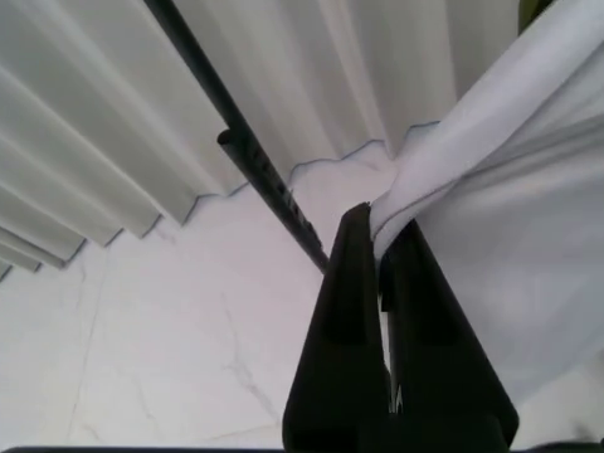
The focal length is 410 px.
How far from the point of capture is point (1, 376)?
1495 mm

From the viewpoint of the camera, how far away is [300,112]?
130.1cm

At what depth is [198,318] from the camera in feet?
4.295

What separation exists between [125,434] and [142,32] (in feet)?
3.580

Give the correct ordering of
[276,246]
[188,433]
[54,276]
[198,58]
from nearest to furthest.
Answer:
1. [198,58]
2. [188,433]
3. [276,246]
4. [54,276]

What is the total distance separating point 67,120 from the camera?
3.814 ft

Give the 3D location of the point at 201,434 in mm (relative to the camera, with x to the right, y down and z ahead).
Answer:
(-265, 560, 1109)

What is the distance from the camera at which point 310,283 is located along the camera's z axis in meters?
1.227

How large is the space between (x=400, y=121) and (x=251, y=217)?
61.0cm

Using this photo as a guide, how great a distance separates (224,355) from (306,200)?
0.561 metres

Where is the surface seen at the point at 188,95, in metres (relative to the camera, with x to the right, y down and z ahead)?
(-0.315, -0.370, 1.173)

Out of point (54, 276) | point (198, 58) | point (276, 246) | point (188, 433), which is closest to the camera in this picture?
point (198, 58)

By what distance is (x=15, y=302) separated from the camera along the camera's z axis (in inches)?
65.71

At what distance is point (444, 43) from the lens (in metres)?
1.083

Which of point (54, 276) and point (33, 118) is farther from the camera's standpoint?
point (54, 276)

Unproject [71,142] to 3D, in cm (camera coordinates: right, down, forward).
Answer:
(-67.7, -24.8, 125.6)

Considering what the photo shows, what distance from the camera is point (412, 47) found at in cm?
111.8

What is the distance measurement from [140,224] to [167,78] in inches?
24.93

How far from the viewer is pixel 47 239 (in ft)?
5.137

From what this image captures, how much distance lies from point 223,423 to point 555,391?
0.826 metres

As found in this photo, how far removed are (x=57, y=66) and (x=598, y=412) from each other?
1.516 m

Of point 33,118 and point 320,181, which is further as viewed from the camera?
point 320,181

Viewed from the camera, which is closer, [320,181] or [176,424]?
[176,424]
